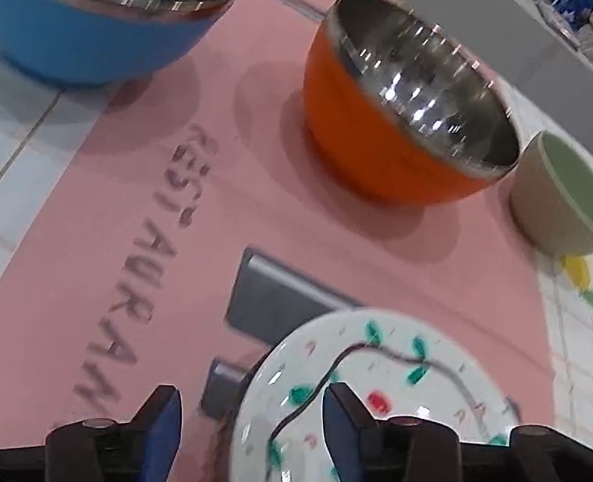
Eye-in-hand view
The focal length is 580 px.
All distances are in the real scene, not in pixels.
measured distance the point at (x=280, y=117) to the point at (x=307, y=223):
2.8 inches
real distance the point at (x=249, y=437) to the point at (x=377, y=342):
2.8 inches
extra depth of the point at (x=572, y=114) over the point at (x=24, y=349):
56.0 inches
nearest to cam (the point at (x=249, y=437)|the point at (x=307, y=223)):
The point at (x=249, y=437)
closer: the point at (x=374, y=258) or the point at (x=377, y=342):
The point at (x=377, y=342)
sensor-to-point at (x=280, y=117) distance:
12.5 inches
